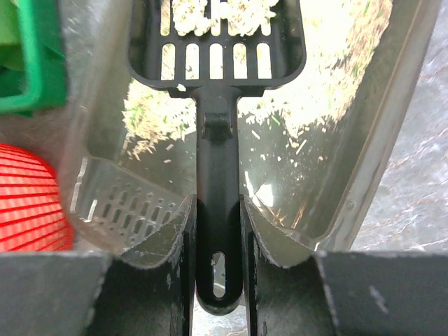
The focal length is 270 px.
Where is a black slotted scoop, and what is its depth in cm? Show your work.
Location: (217, 96)
Endpoints: (216, 34), (216, 313)
Size in pixels = 313 - 34 = 279 px
Physical size: about 14.3 cm
Distance from the camera = focal length * physical size / size in pixels = 270 * 14.3 / 279 = 13.8 cm
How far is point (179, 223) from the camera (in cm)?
10.5
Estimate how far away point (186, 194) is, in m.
0.296
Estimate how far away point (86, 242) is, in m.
0.306
